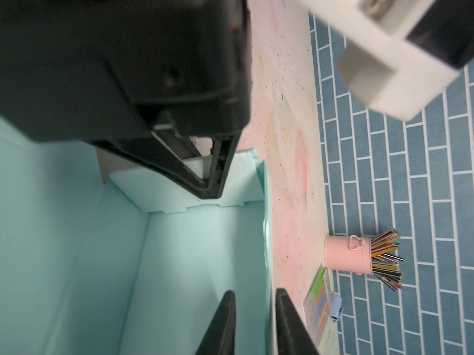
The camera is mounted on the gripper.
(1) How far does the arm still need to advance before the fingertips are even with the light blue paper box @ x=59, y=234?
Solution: 25 mm
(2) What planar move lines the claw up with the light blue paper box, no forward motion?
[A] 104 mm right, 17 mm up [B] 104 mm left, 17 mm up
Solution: B
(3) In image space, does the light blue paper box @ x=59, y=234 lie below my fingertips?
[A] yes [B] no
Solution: B
